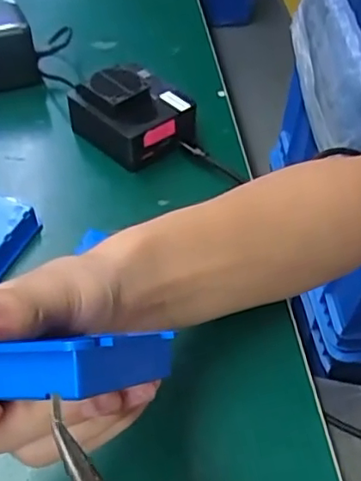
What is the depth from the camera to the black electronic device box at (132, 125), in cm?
45.5
